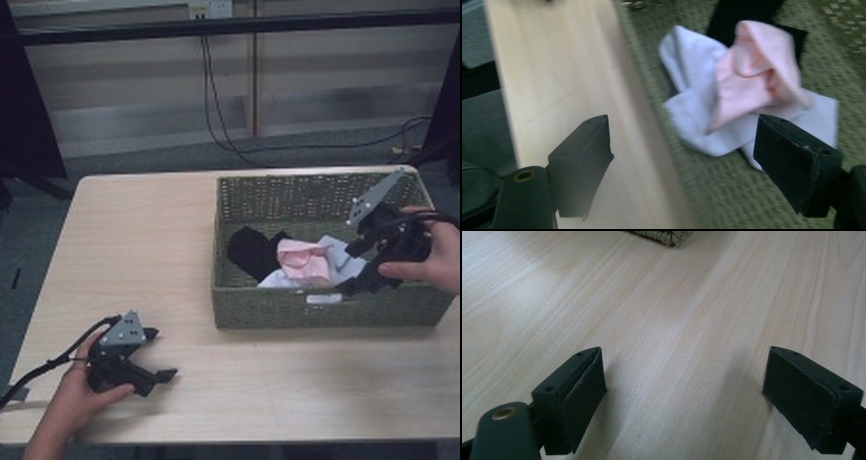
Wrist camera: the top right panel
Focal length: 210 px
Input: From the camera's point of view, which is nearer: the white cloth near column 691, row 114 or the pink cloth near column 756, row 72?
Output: The pink cloth
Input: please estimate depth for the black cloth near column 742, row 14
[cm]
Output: 25.9 cm
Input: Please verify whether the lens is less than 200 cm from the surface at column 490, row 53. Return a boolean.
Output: True
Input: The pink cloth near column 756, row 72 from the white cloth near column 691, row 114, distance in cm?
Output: 7.7 cm
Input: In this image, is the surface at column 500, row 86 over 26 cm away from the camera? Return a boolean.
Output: True
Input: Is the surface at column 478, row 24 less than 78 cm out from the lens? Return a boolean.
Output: False
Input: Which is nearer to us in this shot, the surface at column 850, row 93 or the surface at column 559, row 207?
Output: The surface at column 559, row 207
